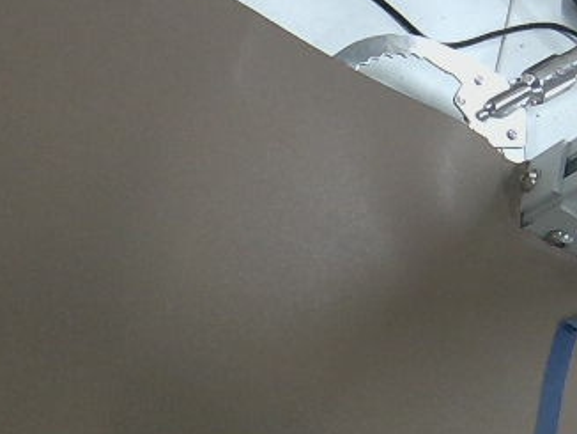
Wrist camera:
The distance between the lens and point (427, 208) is 32 centimetres.
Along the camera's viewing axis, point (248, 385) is 26 centimetres out.
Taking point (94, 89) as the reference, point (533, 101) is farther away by 22 centimetres.
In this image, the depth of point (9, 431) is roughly 22 centimetres.
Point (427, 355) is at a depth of 29 centimetres.
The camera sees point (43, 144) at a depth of 26 centimetres.
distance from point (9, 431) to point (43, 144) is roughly 9 centimetres
